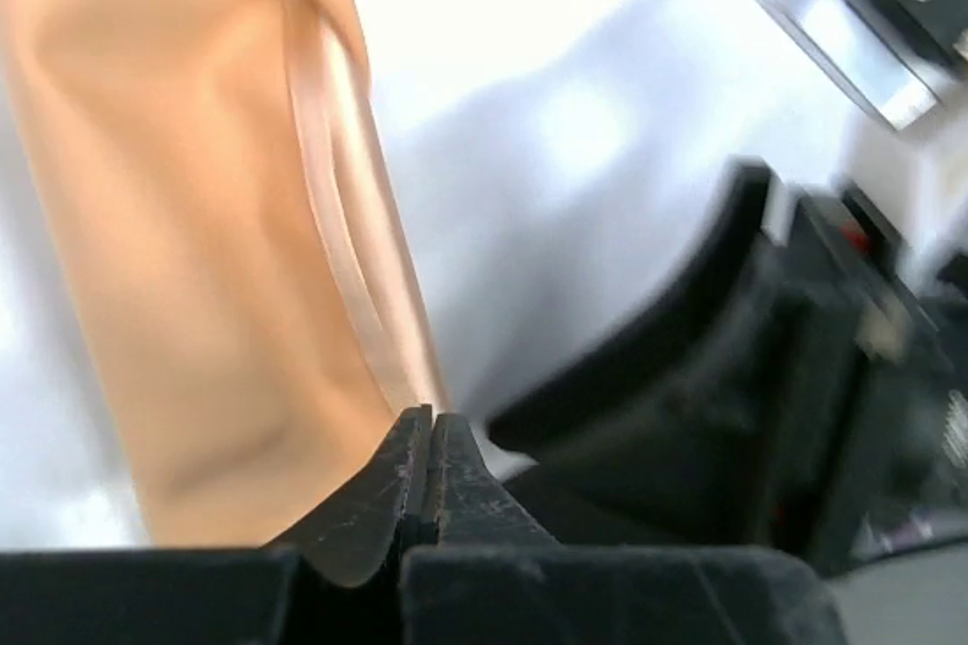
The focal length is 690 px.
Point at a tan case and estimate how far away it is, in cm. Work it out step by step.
Location: (184, 51)
Opposite edges: (57, 245), (377, 147)
Apparent size = √((377 − 57)² + (245 − 147)²) = 335 px
Actual size ≈ 8.3 cm
Depth = focal length × actual size ÷ apparent size = 690 × 8.3 ÷ 335 = 17.1 cm
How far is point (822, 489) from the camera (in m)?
0.155
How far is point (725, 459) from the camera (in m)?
0.167
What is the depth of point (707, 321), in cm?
20.4
